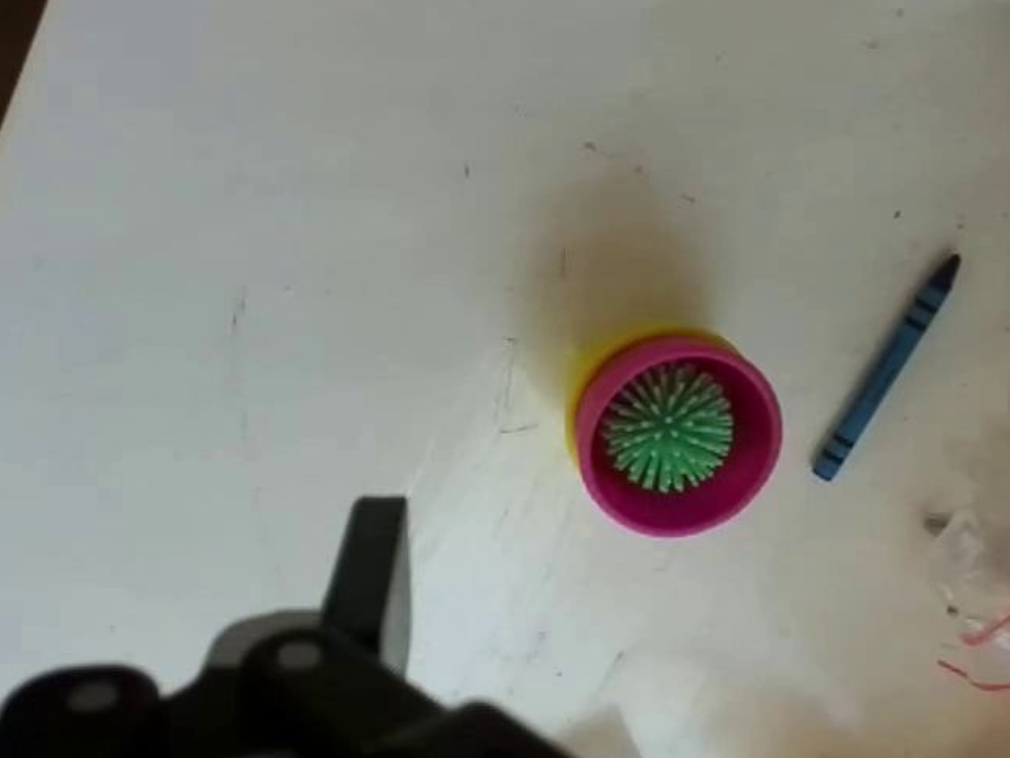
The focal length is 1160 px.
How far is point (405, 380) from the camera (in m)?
0.366
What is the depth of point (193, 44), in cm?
31.9
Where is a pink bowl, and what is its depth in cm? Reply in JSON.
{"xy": [662, 514], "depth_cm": 34.0}
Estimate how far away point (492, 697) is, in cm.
41.5
